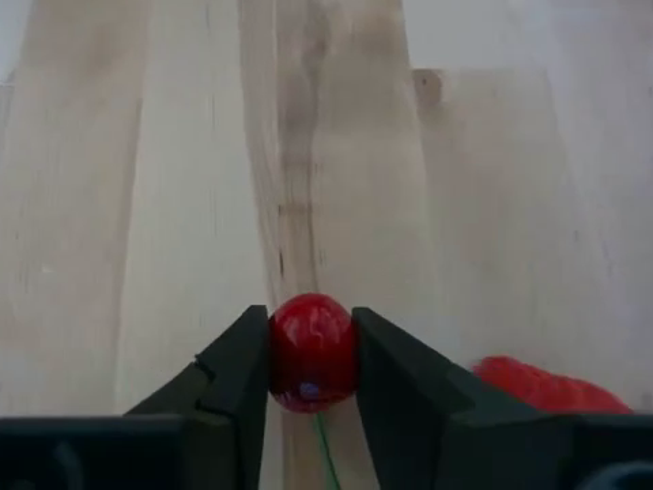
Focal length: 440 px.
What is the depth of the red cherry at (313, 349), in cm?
9.8
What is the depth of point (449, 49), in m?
0.145
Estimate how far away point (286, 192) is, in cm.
13.1
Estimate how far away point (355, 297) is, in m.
0.121
